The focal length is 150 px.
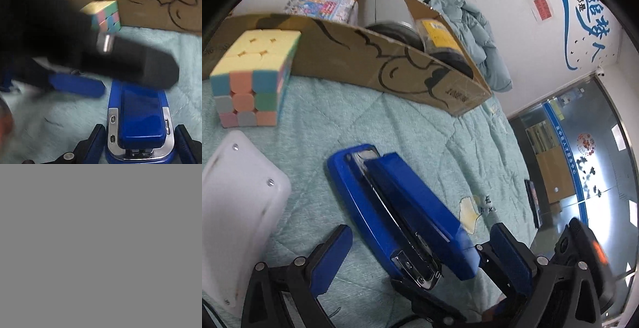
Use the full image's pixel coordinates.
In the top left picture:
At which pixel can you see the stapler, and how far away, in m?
[140,112], 0.103 m

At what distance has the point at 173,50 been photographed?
0.18m

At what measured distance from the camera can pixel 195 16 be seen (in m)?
0.17

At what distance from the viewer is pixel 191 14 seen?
0.17 meters

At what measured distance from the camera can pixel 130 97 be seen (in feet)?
0.38

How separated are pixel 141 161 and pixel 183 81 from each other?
100 mm

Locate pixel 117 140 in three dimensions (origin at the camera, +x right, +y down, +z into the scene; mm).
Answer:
(11, 45, 109)

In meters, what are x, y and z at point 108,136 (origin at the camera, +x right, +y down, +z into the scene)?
(0.004, 0.042, 0.113)

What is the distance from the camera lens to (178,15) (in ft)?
0.59

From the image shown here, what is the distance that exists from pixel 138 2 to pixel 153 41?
0.218 feet

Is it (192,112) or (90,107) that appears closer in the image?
(192,112)

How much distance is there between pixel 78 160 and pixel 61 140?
0.08 m

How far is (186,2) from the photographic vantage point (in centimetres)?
15.8

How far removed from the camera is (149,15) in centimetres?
21.1

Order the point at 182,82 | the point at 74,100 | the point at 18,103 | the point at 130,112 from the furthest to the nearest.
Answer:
the point at 18,103, the point at 74,100, the point at 182,82, the point at 130,112

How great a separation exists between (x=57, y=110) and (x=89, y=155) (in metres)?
0.10

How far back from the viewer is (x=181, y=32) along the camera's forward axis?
19.6 centimetres

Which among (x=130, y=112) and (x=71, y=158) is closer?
(x=71, y=158)

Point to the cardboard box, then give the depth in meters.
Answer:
[187,13], 0.170 meters
